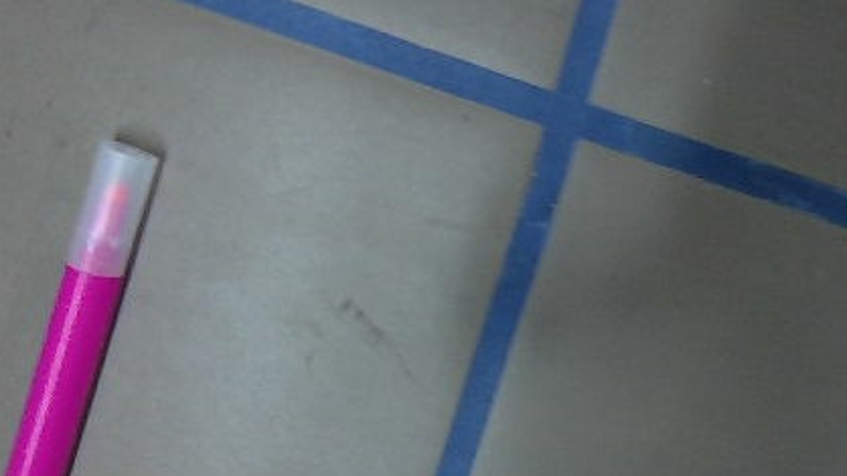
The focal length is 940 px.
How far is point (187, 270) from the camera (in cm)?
28.6
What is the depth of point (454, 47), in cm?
27.1
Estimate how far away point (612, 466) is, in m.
0.30
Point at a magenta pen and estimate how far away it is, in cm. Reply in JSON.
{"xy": [110, 215], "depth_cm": 27.8}
